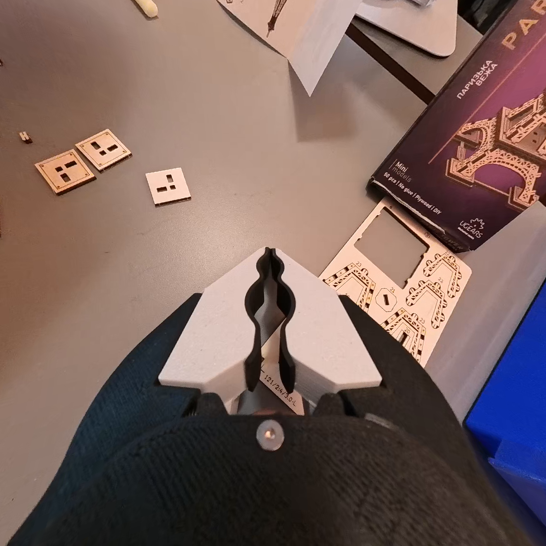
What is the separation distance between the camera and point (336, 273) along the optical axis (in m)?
0.161

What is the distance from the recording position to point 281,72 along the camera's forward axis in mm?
201

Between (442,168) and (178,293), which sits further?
(442,168)

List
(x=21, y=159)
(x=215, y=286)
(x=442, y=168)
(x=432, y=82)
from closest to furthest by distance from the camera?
1. (x=215, y=286)
2. (x=21, y=159)
3. (x=442, y=168)
4. (x=432, y=82)

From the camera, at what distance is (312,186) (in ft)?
0.584

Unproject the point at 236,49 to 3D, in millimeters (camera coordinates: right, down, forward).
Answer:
(-31, -189, 197)

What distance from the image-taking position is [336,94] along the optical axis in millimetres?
210

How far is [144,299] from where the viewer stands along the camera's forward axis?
0.132 m

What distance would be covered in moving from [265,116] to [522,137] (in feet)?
0.554

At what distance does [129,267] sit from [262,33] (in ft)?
0.743

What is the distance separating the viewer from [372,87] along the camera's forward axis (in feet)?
0.732

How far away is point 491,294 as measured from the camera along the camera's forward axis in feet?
0.619

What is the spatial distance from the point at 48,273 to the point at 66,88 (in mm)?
128

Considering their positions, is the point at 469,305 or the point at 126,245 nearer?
the point at 126,245

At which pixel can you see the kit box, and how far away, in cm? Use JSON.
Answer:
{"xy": [475, 142], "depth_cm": 15.3}

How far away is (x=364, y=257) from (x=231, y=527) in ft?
0.520

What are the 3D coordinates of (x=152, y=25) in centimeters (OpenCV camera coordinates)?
(-9.5, -19.5, 18.3)

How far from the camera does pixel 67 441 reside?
0.109 m
